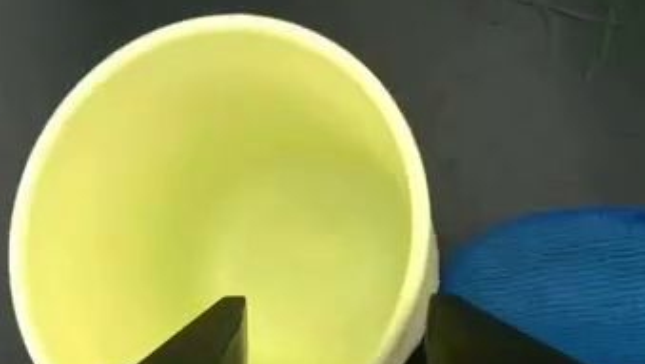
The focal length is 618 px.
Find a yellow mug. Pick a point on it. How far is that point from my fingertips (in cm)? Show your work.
Where the fingertips would meet: pixel (337, 319), depth ≈ 10.9 cm
Yellow mug: pixel (217, 231), depth ≈ 17.5 cm
Ahead = object depth − fingertip depth = 17.5 − 10.9 = 6.6 cm
Right of the fingertips ≈ -2.7 cm
Down from the fingertips ≈ -1.3 cm
Straight-line distance = √(ahead² + right² + down²) = √(6.6² + (-2.7)² + (-1.3)²) = 7.2 cm
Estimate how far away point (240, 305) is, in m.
0.100
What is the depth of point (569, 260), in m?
0.169
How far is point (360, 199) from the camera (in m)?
0.167
